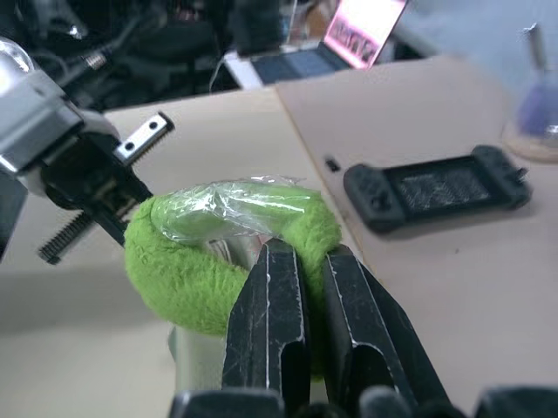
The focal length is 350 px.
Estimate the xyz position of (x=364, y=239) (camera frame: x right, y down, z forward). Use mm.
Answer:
(100, 33, 387)

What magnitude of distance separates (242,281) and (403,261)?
30.6cm

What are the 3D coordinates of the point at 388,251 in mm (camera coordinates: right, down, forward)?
(124, 44, 376)

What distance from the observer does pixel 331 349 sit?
0.07 m

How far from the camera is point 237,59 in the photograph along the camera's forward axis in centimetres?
111.6

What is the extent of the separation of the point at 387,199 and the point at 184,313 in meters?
0.32

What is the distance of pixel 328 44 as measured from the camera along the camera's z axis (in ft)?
3.66

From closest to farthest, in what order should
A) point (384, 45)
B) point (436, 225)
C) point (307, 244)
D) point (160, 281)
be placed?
point (307, 244) → point (160, 281) → point (436, 225) → point (384, 45)

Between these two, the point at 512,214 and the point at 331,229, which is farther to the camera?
the point at 512,214

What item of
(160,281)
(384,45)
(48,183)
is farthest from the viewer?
(384,45)

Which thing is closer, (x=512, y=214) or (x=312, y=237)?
(x=312, y=237)

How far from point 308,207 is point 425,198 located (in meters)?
0.34

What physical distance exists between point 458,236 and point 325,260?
0.37 metres

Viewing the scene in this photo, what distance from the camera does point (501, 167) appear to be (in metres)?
0.41

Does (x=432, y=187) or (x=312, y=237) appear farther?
(x=432, y=187)

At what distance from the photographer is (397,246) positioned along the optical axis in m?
0.38

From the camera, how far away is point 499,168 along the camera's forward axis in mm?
412

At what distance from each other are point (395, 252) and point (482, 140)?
26.0cm

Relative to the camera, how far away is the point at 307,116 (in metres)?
0.57

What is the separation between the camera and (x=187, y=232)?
106 millimetres

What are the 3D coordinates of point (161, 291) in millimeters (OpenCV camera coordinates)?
(-35, 25, 106)

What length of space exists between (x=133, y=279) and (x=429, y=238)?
0.35 m

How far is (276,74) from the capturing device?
3.396ft
